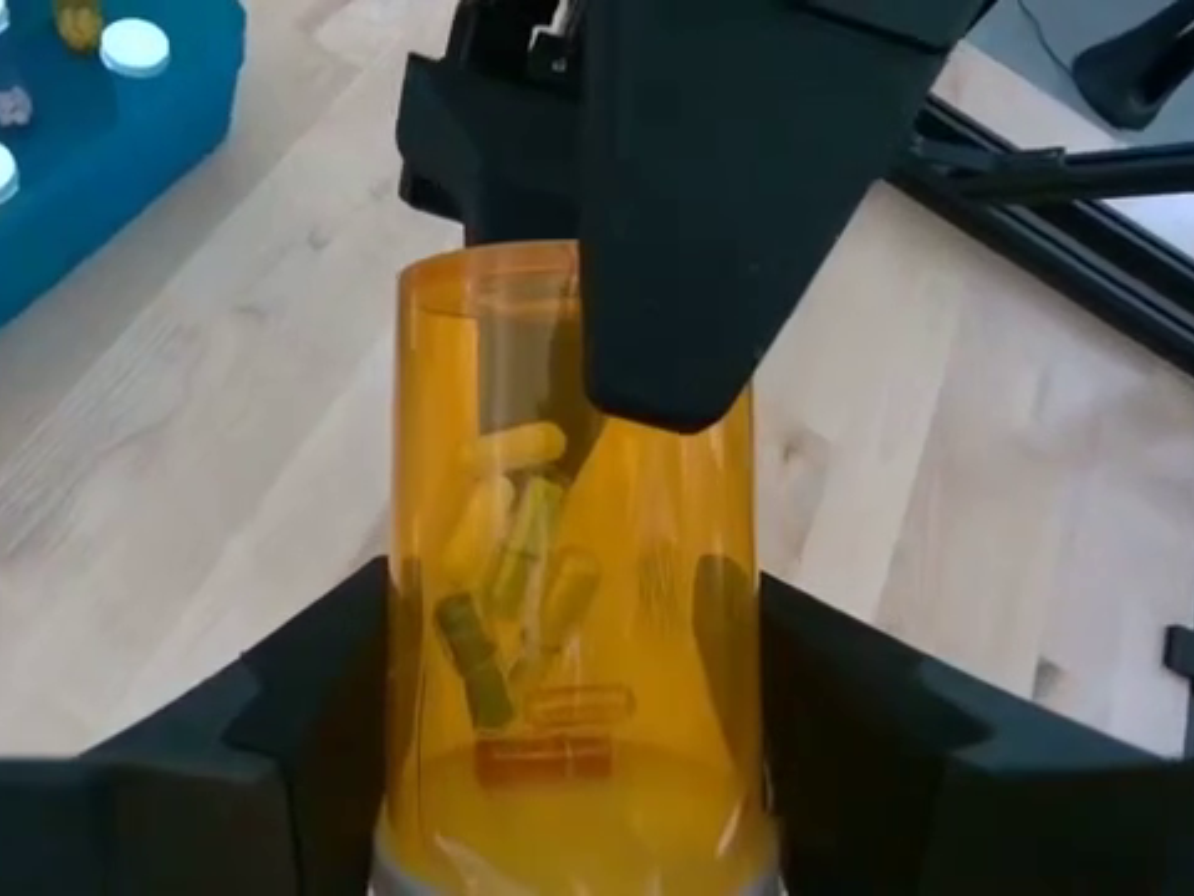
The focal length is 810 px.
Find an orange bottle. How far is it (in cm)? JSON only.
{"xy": [575, 780], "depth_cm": 7.5}
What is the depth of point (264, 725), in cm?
6.3
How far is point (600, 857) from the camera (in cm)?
7.4
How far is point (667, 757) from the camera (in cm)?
7.7
